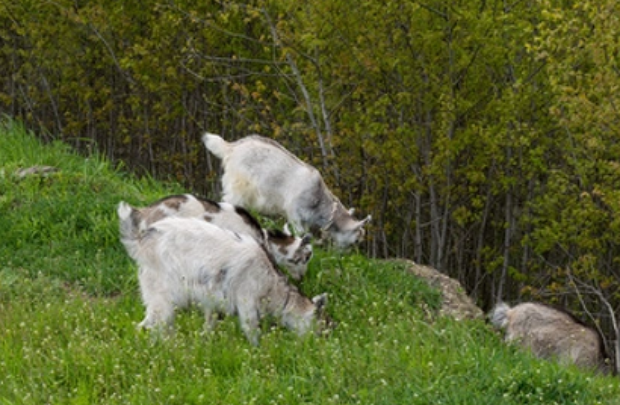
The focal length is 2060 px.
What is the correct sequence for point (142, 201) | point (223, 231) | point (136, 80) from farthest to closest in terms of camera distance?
point (136, 80)
point (142, 201)
point (223, 231)

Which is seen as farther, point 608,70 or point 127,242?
point 608,70

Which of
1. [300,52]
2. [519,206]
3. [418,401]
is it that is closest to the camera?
[418,401]

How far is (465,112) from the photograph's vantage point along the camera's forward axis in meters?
29.1

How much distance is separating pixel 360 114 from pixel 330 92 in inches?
31.4

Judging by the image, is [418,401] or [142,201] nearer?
[418,401]

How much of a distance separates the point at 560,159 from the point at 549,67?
7238mm

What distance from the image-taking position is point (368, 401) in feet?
39.1

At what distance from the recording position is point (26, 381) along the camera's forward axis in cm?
1369

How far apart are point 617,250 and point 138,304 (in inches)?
612

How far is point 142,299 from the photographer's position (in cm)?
1624

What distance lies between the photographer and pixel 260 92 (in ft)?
114

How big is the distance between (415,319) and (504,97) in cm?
1223

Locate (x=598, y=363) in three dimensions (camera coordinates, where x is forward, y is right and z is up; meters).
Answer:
(18.86, 2.63, -1.47)

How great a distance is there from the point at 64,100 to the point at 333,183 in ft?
59.6

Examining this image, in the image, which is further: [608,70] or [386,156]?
[386,156]

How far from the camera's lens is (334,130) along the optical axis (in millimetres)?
31091

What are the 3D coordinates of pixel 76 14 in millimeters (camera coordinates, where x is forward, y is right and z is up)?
(37041, -4221, 3402)

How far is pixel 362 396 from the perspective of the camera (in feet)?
39.6

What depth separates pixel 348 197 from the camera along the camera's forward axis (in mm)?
30633

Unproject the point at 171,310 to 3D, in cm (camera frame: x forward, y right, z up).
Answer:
(1537, -103, -81)

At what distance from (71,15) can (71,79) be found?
23.3 ft

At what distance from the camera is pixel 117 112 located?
4533 centimetres
